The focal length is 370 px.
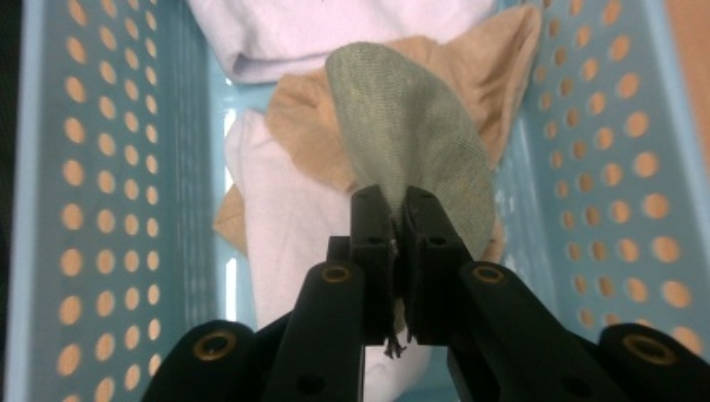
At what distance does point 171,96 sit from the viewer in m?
0.190

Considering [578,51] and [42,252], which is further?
[578,51]

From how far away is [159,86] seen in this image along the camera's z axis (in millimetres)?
184

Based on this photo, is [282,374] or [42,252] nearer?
[282,374]

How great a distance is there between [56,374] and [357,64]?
0.131 metres

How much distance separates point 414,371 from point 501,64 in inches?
6.16

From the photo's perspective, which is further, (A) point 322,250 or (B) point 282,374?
(A) point 322,250

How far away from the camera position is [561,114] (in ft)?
0.560

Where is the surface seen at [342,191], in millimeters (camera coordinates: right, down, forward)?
(-6, -4, 170)

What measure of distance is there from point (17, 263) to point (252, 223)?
0.081 m

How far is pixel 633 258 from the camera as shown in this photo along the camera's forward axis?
0.137 metres

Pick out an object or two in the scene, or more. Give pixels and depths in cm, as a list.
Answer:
- blue basket (101, 208): 13.3 cm
- socks (402, 126): 11.8 cm

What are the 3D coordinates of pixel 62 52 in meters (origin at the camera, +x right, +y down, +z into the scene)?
(-0.099, -0.050, 0.123)

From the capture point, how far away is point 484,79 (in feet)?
0.624

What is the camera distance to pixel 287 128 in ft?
0.581

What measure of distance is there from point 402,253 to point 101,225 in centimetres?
11.2

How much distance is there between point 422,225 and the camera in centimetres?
8.6

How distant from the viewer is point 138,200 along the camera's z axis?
0.515 ft
